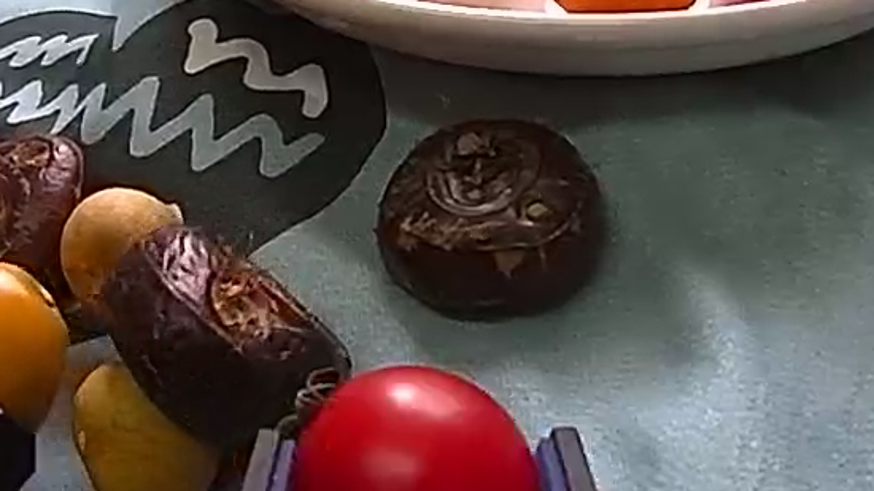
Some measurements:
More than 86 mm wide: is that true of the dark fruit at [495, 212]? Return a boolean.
False

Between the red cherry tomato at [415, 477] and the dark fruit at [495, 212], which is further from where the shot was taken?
The dark fruit.

